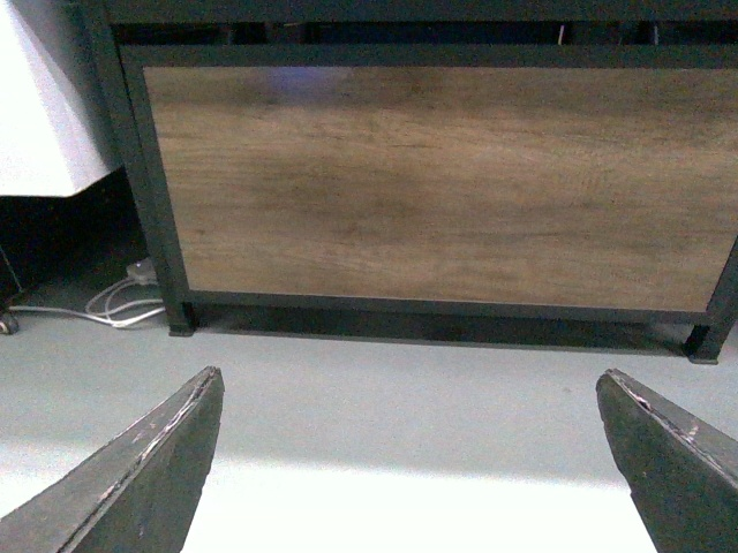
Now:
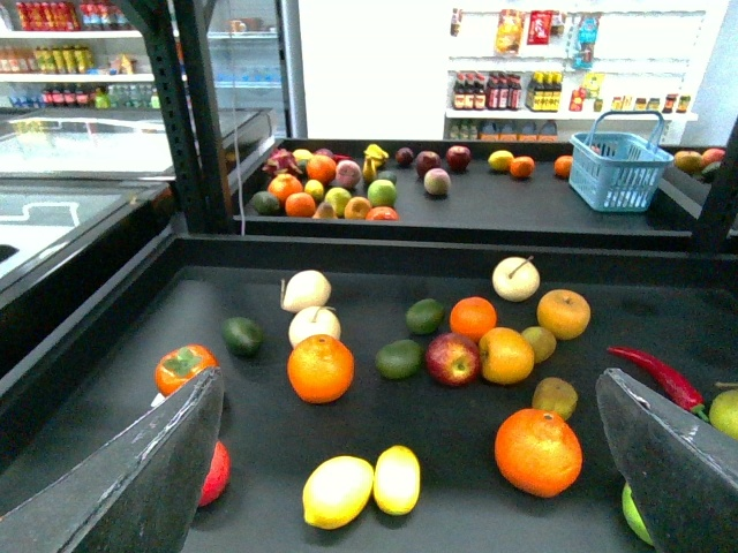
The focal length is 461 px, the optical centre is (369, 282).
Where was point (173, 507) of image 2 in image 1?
on the gripper
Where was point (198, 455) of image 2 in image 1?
on the gripper
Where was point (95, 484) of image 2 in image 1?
on the gripper
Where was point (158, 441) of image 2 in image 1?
on the gripper
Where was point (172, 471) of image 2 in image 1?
on the gripper
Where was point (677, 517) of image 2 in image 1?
on the gripper
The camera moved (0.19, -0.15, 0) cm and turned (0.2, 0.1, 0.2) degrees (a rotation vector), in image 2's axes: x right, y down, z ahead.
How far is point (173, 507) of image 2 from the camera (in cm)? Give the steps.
In image 1: it moves with the camera, so can't triangulate
Depth by eye ~ 8.2 cm
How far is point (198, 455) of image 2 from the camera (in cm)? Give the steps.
In image 1: it moves with the camera, so can't triangulate
Depth by eye ~ 8.9 cm
